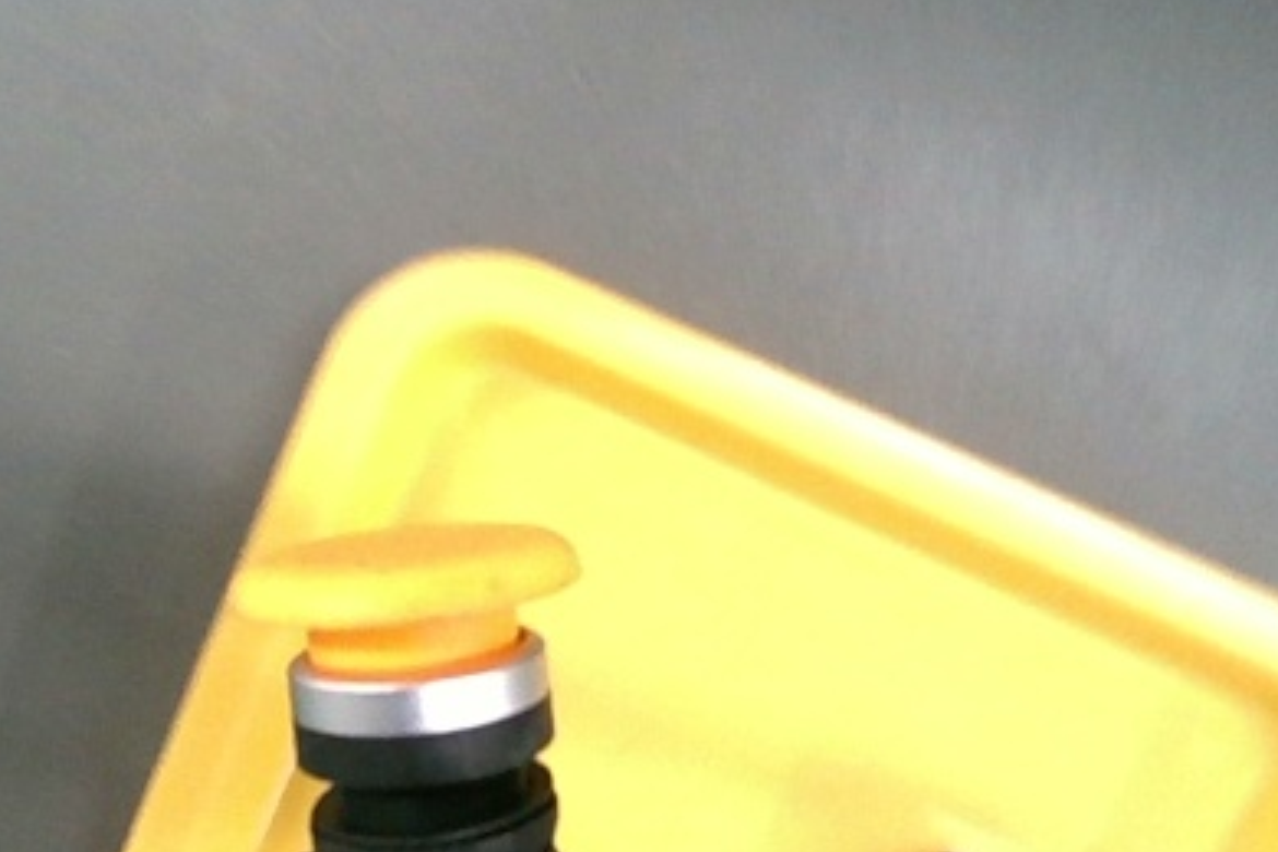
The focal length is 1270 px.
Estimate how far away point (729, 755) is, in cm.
30.9
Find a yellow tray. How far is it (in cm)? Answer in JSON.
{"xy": [850, 657], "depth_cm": 30.4}
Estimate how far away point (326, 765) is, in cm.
13.6
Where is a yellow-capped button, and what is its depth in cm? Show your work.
Position in the image: (414, 598)
Edges: (234, 601), (522, 601)
Apparent size = 522 − 234 = 288 px
True size ≈ 3.1 cm
Depth = focal length × true size ÷ apparent size = 1270 × 3.1 ÷ 288 = 13.7 cm
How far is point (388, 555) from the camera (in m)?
0.144
